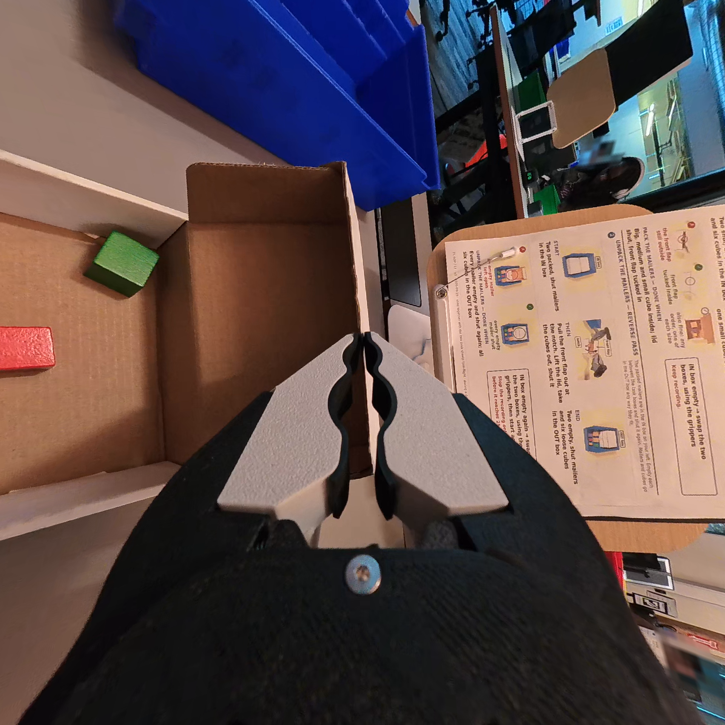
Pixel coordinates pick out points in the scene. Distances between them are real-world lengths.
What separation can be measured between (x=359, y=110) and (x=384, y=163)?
73 millimetres

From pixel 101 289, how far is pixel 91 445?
0.309 ft

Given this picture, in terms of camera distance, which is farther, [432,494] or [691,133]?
[691,133]

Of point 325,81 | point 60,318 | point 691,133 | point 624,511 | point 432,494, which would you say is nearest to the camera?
point 432,494

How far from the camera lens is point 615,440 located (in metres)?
0.295

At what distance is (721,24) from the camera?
14.865 feet

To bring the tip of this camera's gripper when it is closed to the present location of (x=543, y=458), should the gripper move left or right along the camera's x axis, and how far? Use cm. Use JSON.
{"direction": "right", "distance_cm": 18.3}

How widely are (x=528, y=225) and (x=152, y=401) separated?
0.382 meters

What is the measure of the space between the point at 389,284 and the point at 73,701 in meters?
0.439

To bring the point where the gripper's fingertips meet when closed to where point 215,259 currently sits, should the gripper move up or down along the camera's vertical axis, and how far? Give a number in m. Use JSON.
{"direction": "up", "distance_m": 0.046}

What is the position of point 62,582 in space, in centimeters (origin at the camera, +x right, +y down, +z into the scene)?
(-15.9, 11.7, 16.1)

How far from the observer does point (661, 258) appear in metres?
0.298

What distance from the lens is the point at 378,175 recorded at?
33.6 centimetres

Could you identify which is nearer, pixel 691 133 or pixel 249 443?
pixel 249 443

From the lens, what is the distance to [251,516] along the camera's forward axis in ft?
0.203

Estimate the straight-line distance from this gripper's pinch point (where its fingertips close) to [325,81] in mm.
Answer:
204

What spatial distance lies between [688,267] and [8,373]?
1.713ft

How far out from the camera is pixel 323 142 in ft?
0.941

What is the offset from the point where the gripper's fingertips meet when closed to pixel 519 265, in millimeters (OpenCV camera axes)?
(168, -89, 172)

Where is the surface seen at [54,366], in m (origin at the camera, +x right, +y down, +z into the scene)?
(-0.170, 0.002, 0.168)

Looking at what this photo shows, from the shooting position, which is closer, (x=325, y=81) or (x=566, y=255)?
(x=325, y=81)

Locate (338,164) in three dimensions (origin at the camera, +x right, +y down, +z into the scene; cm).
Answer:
(-1.2, -9.8, 15.0)

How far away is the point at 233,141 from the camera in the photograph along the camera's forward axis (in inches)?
10.68

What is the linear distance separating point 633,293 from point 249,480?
38.5 cm

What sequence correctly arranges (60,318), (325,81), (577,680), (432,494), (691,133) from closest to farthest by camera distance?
(577,680) < (432,494) < (60,318) < (325,81) < (691,133)

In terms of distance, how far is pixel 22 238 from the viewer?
0.538 ft

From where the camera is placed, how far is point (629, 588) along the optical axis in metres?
3.720
